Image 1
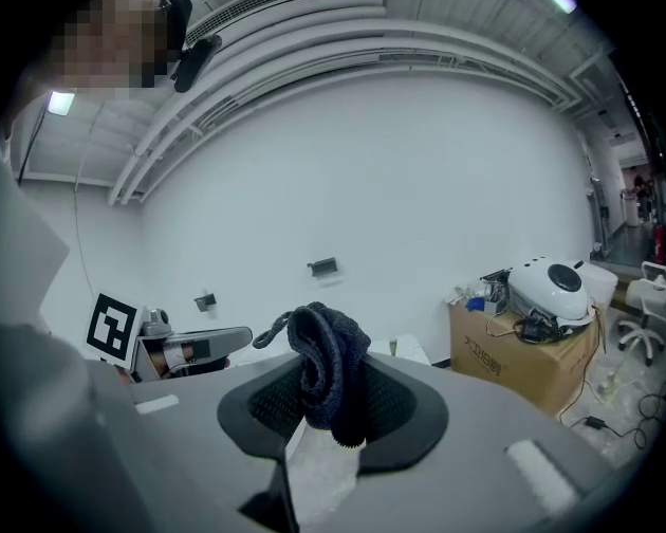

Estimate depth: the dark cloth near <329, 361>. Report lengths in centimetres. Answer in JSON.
{"result_cm": 9}

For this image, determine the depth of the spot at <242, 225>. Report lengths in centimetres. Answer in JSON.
{"result_cm": 113}

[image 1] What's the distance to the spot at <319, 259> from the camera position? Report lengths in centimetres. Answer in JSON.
{"result_cm": 109}

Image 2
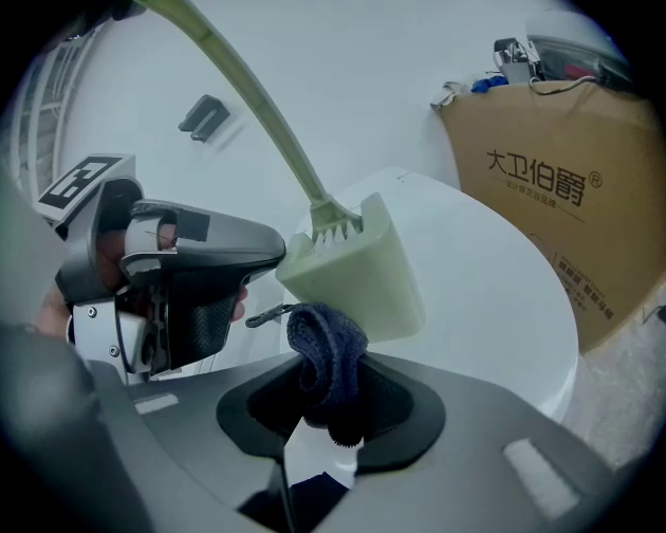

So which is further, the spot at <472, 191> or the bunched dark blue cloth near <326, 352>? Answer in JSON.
{"result": "spot at <472, 191>"}

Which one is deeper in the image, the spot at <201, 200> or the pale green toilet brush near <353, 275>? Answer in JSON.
{"result": "spot at <201, 200>"}

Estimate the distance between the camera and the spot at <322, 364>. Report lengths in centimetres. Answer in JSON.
{"result_cm": 9}

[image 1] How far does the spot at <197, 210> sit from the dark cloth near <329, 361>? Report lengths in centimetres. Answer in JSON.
{"result_cm": 177}

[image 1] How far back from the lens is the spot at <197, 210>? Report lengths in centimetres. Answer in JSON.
{"result_cm": 118}

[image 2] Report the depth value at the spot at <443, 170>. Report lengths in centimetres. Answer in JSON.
{"result_cm": 57}

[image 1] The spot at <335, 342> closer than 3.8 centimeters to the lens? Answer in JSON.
{"result": false}

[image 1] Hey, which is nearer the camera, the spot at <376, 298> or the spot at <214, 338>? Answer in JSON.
{"result": "spot at <214, 338>"}

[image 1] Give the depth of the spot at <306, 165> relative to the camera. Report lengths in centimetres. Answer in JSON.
{"result_cm": 103}

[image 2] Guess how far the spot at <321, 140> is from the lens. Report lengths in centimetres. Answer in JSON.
{"result_cm": 52}

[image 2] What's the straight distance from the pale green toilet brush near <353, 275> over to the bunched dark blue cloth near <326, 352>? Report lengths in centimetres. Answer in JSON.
{"result_cm": 5}

